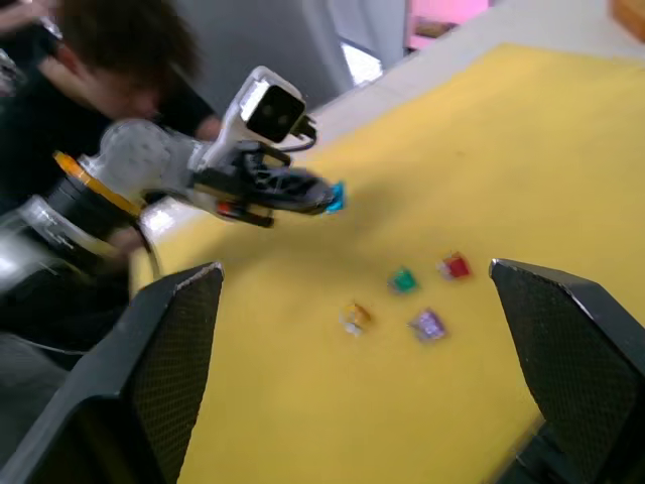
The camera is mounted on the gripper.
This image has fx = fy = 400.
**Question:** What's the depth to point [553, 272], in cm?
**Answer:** I'd estimate 8.3 cm.

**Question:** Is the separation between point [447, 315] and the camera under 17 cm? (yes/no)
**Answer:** no

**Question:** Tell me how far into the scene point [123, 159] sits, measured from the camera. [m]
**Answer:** It's about 0.313 m away.

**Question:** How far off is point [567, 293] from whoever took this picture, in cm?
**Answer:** Approximately 7.2 cm.

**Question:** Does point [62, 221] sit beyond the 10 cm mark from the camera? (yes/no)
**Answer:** yes

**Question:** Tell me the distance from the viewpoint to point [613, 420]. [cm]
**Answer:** 6.1 cm, roughly.

